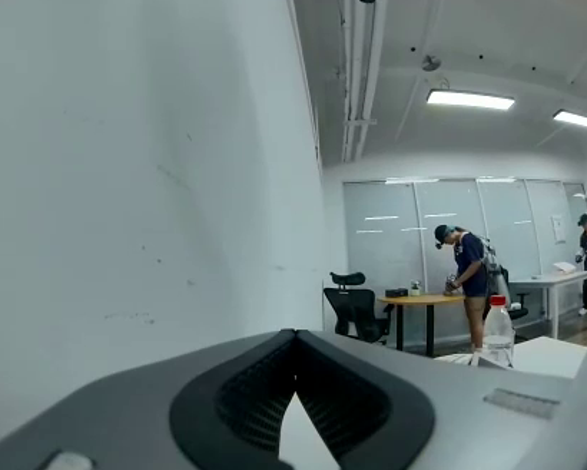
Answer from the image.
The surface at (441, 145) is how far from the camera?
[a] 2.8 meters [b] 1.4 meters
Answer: a
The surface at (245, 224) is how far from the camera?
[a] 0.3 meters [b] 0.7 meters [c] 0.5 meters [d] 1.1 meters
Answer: a
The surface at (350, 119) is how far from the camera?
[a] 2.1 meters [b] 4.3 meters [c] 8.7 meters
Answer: a
